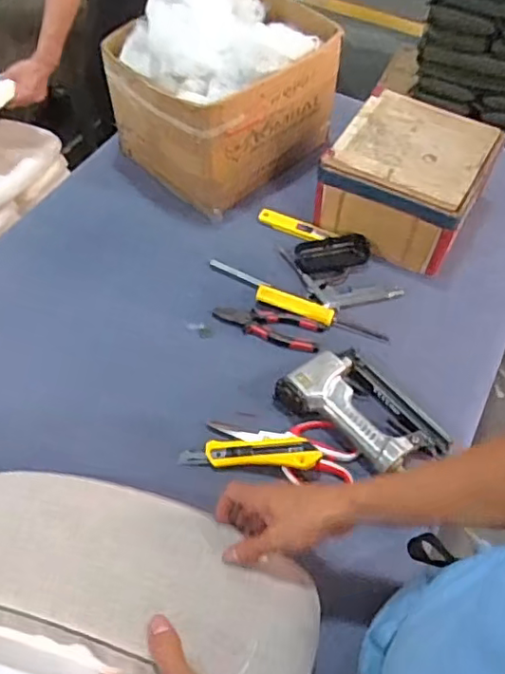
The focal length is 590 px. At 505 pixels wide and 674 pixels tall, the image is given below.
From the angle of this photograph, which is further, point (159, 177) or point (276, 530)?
point (159, 177)

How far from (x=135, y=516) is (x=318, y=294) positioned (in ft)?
1.403

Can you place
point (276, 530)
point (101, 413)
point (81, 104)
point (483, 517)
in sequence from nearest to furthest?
1. point (483, 517)
2. point (276, 530)
3. point (101, 413)
4. point (81, 104)

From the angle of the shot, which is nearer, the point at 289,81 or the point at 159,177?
the point at 289,81

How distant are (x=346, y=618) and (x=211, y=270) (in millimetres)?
517

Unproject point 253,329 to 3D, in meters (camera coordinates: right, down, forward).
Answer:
(0.002, -0.007, 0.827)

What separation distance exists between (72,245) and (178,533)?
510 mm

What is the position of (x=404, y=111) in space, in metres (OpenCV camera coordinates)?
(0.232, -0.339, 0.914)

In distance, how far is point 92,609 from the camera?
465mm

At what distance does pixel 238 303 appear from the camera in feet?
2.802

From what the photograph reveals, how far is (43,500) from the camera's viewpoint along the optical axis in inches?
23.48

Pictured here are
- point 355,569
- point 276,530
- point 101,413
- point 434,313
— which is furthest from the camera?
point 434,313

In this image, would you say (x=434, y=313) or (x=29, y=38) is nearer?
(x=434, y=313)

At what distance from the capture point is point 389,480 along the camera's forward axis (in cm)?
51.3

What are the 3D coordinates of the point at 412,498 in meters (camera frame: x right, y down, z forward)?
(0.137, 0.140, 0.494)

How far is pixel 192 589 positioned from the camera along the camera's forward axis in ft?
1.652

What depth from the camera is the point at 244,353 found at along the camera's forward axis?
0.806m

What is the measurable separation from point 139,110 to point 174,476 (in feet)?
1.844

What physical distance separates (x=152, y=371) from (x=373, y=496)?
1.270 ft

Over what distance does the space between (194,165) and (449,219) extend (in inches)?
15.19

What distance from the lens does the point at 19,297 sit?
0.833 meters

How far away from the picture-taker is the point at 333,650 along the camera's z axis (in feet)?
1.959

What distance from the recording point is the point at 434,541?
0.551 m
